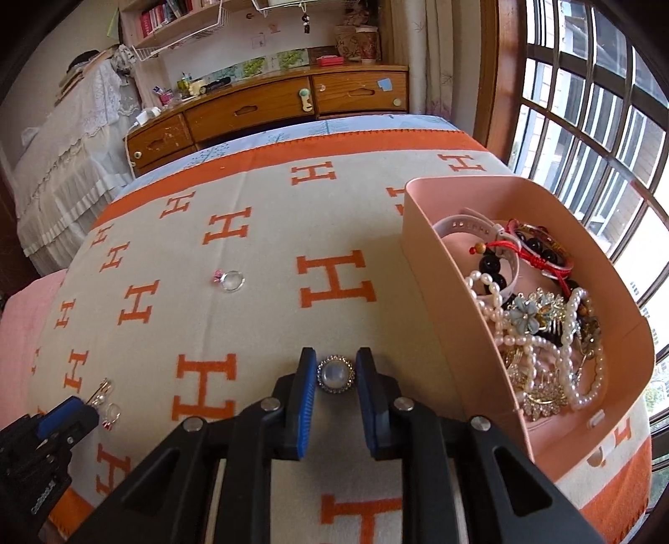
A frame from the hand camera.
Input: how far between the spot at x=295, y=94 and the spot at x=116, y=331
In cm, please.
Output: 88.5 cm
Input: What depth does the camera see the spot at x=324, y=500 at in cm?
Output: 8.9 cm
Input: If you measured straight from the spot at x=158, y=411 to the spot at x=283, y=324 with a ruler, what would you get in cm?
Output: 10.3 cm
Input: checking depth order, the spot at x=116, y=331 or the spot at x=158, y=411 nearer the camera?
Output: the spot at x=158, y=411
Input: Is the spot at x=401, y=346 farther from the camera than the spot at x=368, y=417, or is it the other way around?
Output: the spot at x=401, y=346
